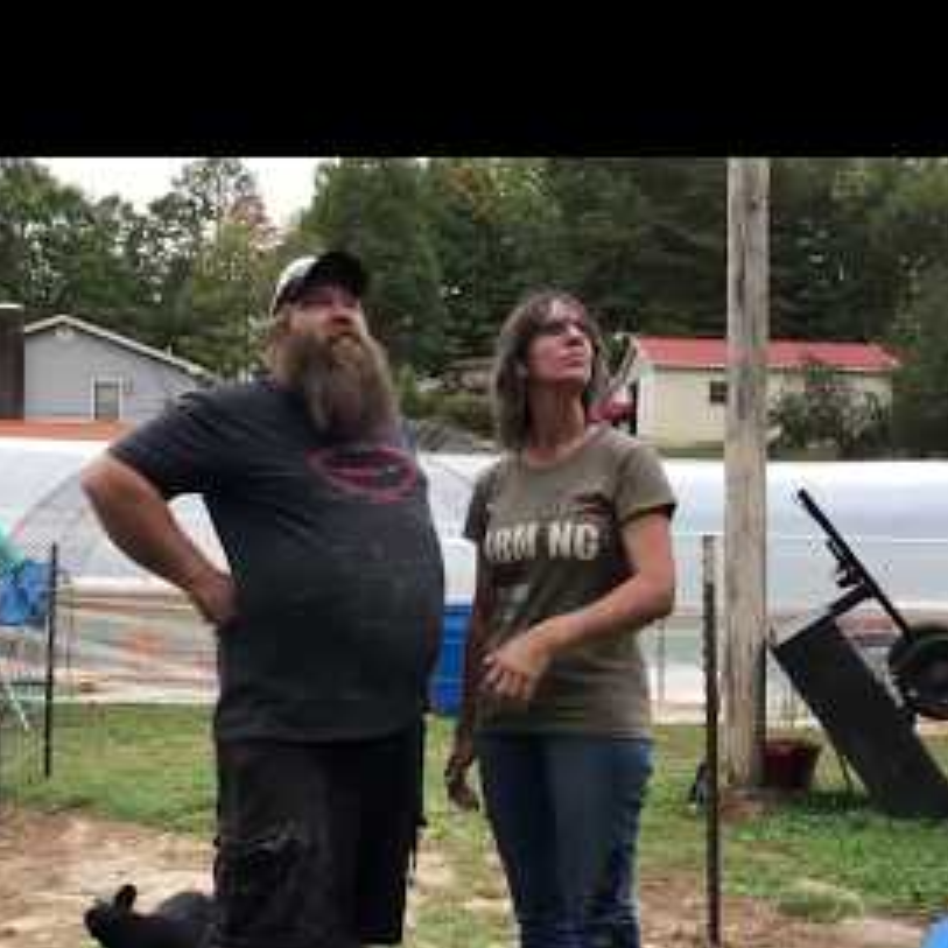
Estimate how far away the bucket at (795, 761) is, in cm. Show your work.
Opposite edges: (762, 755), (820, 755)
True size: about 29.7 cm
Apparent size = 820 - 762 = 58 px
Focal length: about 1520 px
Distance = focal length * true size / apparent size = 1520 * 29.7 / 58 = 778.3 cm
